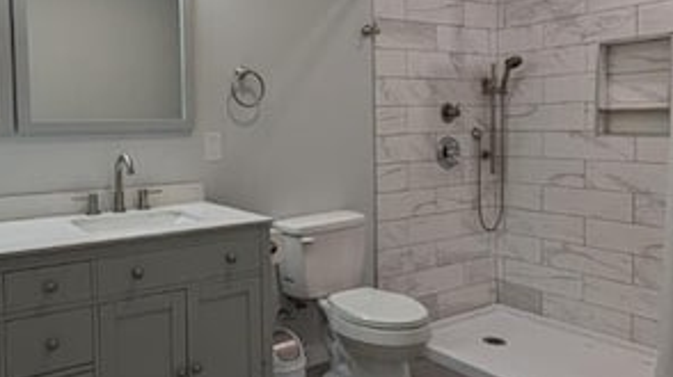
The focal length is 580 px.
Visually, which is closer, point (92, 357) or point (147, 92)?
point (92, 357)

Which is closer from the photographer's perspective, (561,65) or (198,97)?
(198,97)

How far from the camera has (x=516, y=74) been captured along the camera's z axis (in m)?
3.61

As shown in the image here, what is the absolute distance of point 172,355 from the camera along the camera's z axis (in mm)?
1886

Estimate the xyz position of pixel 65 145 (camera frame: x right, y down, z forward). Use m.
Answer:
(-1.04, -0.17, 2.08)

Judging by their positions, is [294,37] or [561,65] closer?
[294,37]

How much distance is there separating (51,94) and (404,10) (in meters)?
1.89

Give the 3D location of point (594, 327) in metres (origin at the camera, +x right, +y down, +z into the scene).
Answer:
(1.31, 0.72, 3.46)

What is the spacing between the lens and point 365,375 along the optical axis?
256 centimetres

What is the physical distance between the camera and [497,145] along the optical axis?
12.2ft

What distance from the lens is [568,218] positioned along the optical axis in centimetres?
351

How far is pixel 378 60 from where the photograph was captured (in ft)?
10.0

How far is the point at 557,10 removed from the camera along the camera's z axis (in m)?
3.41

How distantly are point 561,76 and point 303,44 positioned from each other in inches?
60.3

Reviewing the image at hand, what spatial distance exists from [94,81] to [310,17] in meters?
1.10

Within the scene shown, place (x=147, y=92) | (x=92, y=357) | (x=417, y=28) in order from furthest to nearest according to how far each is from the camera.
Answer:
(x=417, y=28)
(x=147, y=92)
(x=92, y=357)

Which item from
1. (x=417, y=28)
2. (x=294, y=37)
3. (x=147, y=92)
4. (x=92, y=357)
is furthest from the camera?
(x=417, y=28)

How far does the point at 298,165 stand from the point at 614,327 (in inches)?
74.0

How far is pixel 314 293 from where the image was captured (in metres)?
2.65

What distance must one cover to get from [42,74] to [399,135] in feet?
6.05

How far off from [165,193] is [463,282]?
1969 mm

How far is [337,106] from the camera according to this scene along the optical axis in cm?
291

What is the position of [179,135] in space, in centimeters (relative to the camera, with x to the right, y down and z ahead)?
(-68, -23, 239)
